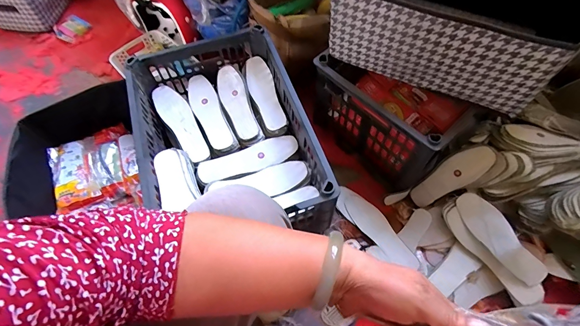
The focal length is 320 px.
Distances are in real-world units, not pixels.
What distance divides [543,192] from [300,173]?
0.531 m

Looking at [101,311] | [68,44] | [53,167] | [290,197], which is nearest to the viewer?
[101,311]

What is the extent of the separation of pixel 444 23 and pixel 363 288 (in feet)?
1.583

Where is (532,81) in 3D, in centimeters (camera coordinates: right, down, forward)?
(42.1, -14.1, 56.2)

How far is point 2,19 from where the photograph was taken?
4.271 ft

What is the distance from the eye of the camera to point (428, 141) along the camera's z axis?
0.638 meters

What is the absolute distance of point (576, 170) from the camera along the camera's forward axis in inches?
27.23

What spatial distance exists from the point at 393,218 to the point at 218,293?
0.646 meters

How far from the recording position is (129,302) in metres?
0.271

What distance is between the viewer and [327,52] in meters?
0.742

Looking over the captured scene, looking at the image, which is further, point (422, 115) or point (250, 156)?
point (422, 115)

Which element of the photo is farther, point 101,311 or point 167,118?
point 167,118

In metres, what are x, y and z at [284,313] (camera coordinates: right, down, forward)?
(-0.013, 0.343, 0.738)

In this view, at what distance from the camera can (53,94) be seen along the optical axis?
112.8cm

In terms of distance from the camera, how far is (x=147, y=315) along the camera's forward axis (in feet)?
0.948

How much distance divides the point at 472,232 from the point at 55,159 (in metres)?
1.097

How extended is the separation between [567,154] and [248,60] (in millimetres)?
750

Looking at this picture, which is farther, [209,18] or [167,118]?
[209,18]

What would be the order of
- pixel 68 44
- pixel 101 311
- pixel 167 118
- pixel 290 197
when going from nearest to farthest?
pixel 101 311, pixel 290 197, pixel 167 118, pixel 68 44

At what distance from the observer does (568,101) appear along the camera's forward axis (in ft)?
2.845

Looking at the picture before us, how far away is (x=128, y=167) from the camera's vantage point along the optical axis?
0.911 metres

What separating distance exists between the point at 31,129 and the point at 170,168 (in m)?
0.462

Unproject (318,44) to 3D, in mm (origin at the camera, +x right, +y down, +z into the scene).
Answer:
(78, -321, 882)
